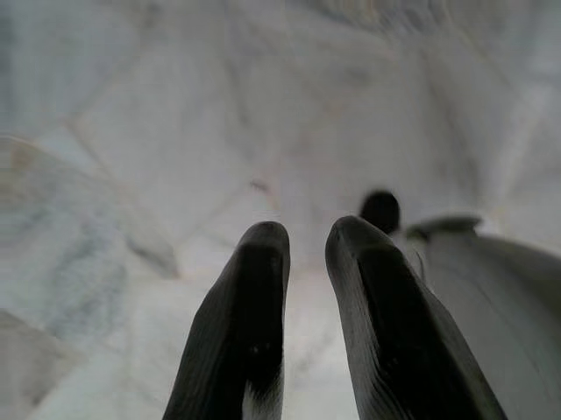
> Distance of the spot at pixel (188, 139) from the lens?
About 68 cm from the camera.
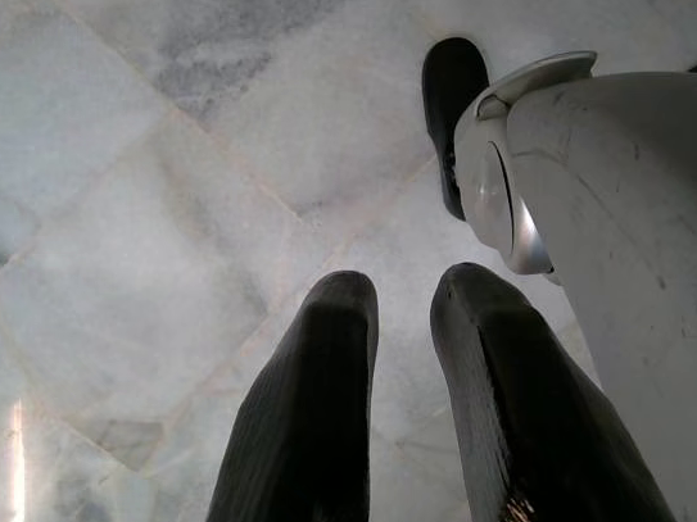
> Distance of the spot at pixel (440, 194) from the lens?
About 62 cm from the camera.
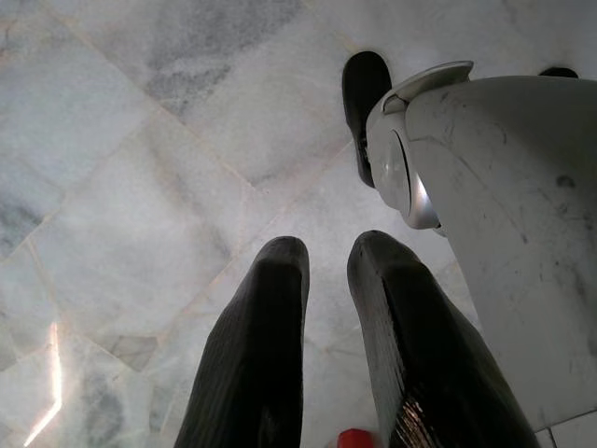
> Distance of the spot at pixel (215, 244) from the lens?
About 68 cm from the camera.
